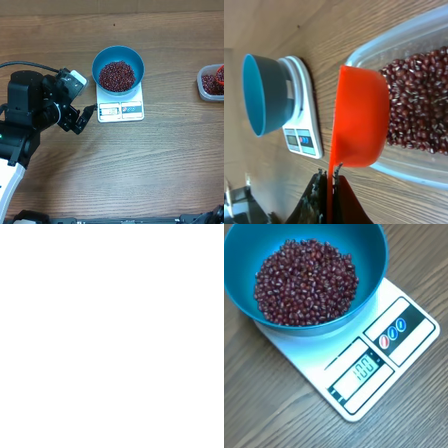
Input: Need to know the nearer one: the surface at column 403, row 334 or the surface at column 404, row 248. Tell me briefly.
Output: The surface at column 403, row 334 is closest.
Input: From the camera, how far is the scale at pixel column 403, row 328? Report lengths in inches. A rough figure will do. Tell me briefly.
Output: Roughly 14 inches.
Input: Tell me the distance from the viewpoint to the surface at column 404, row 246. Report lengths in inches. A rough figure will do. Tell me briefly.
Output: Roughly 16 inches.
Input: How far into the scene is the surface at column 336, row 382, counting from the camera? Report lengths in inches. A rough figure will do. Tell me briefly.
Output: It's about 13 inches away.
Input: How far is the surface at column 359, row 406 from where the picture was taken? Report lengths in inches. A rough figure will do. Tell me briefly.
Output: Around 13 inches.
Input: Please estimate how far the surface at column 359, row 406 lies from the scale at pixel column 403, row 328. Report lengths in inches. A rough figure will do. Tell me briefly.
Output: It's about 4 inches.
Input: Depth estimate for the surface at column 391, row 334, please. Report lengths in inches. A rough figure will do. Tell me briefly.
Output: Depth: 14 inches.
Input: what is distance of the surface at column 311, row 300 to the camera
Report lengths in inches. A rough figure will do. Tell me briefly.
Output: Looks like 13 inches.
